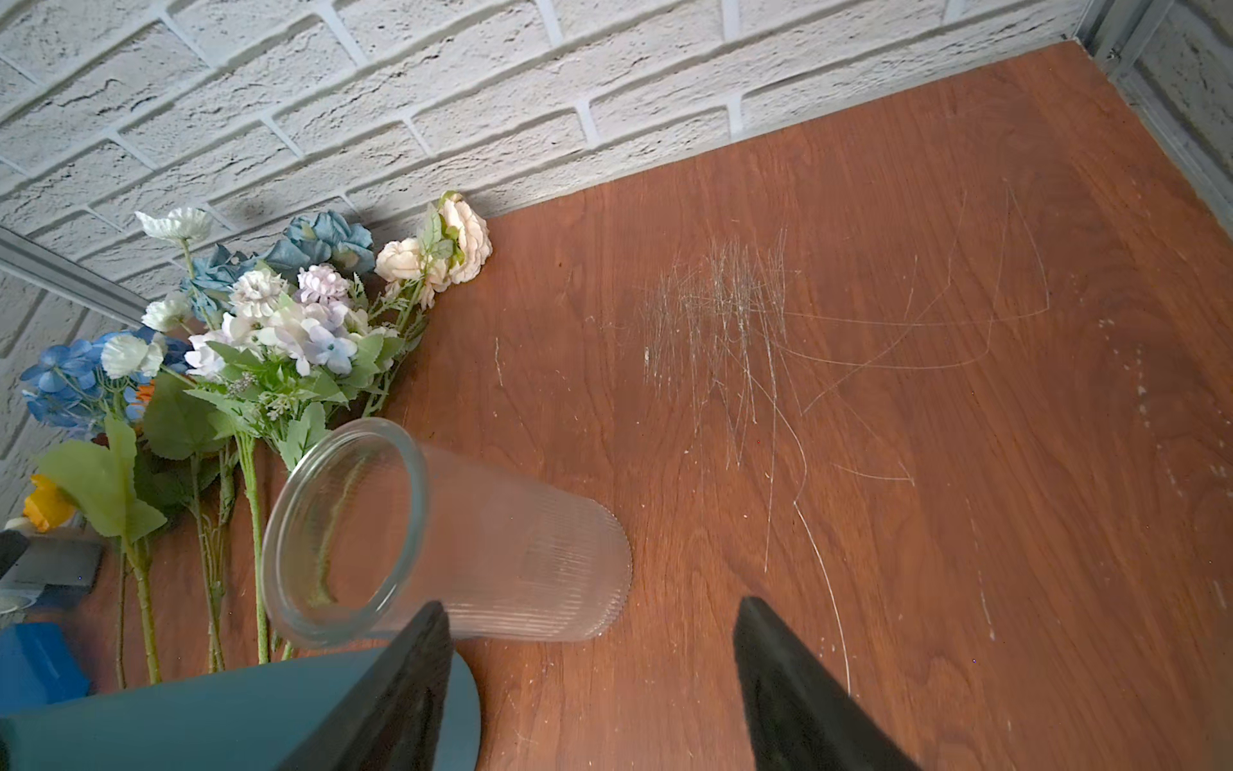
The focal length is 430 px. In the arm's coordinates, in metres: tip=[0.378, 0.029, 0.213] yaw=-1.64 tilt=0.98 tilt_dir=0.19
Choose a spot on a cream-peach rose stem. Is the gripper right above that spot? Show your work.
Cream-peach rose stem: at (263, 649)
Spot straight below the gripper: (707, 613)
Error right in the image ≈ -0.371 m
Error up in the image ≈ -0.024 m
Image right, in the arm's axes = (cos(yaw), sin(yaw)) = (cos(-1.64), sin(-1.64)) = (-0.069, -0.998)
Image up, in the arm's axes = (-sin(yaw), cos(yaw)) = (0.998, -0.069)
Move = error right × image right + error up × image up = -0.371 × (-0.069, -0.998) + (-0.024) × (0.998, -0.069) = (0.002, 0.372) m
Target = tip + move = (0.378, 0.029) + (0.002, 0.372) = (0.380, 0.401) m
Distance to move = √(0.002² + 0.372²) = 0.372 m
Lined up (within 0.02 m)? 0.372 ≥ 0.02, so no
